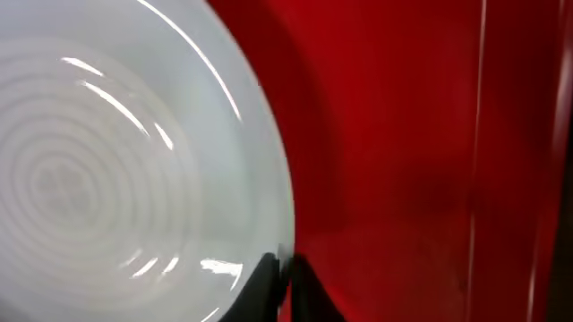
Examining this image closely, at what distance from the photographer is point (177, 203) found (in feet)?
0.379

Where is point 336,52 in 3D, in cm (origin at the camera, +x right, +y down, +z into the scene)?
(1.7, -3.6, 9.6)

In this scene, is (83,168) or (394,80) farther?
(83,168)

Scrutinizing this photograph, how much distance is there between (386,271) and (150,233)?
96 millimetres

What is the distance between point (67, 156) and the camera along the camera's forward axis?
116 millimetres

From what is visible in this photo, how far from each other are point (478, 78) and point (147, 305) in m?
0.156

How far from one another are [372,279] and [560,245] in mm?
65

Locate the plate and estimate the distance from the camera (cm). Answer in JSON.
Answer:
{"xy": [116, 161], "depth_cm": 11.4}

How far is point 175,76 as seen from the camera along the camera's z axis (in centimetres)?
10.4

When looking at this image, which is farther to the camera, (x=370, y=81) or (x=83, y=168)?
(x=83, y=168)

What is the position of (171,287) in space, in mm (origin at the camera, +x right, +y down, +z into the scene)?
(-48, 55, 124)

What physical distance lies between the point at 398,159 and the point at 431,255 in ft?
0.131

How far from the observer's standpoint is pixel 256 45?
0.099m

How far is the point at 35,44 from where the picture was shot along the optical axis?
0.108m

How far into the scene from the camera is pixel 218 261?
11.9 cm

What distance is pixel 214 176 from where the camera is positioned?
111mm

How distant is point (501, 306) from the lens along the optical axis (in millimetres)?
107

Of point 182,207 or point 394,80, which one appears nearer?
point 394,80
